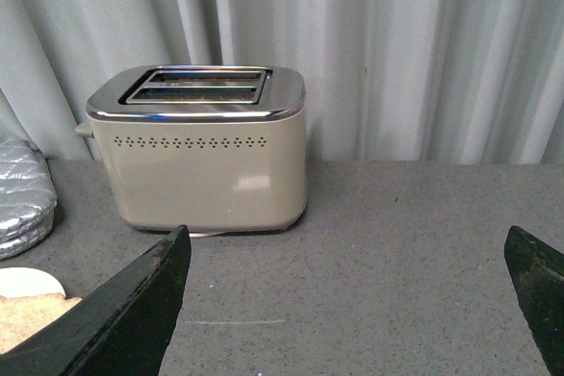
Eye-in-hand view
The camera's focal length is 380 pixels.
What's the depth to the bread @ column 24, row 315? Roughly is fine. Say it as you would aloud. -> Fifteen inches.
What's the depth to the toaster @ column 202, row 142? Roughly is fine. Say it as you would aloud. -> Seventeen inches.
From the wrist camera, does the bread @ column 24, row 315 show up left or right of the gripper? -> Left.
